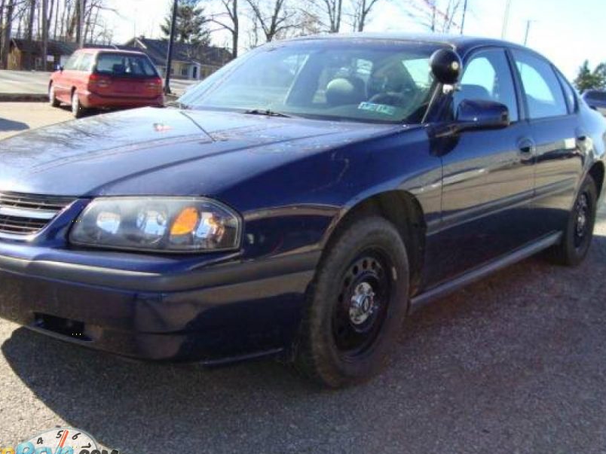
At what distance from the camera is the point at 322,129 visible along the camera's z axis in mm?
3048

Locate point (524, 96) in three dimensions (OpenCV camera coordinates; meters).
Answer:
(1.37, -0.81, 4.23)

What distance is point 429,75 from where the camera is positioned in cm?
347

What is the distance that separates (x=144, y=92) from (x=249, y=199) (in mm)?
13333

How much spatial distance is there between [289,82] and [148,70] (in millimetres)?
12364

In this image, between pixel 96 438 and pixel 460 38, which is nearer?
pixel 96 438

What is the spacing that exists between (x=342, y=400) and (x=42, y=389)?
120 centimetres

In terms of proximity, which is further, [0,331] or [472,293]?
[472,293]

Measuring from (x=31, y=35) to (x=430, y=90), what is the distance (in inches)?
2750

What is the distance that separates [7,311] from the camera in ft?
7.83

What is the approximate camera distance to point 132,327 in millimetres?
2187

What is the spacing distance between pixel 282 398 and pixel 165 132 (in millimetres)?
1258

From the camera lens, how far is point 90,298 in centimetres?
220

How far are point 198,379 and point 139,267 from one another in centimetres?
86

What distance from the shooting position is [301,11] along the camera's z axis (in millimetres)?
41600

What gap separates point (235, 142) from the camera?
2.75 meters

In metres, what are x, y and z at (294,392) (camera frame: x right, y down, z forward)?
(-0.04, 0.69, 2.81)

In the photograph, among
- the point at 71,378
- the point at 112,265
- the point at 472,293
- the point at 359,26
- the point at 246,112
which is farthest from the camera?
the point at 359,26

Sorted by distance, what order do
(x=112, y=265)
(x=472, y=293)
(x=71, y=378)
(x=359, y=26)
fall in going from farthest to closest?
(x=359, y=26)
(x=472, y=293)
(x=71, y=378)
(x=112, y=265)

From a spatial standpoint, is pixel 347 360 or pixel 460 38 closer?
pixel 347 360

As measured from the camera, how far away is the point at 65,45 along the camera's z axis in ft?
217

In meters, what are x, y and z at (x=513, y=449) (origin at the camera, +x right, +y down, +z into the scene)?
(0.78, 0.82, 2.53)

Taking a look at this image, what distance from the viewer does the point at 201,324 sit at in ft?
7.34
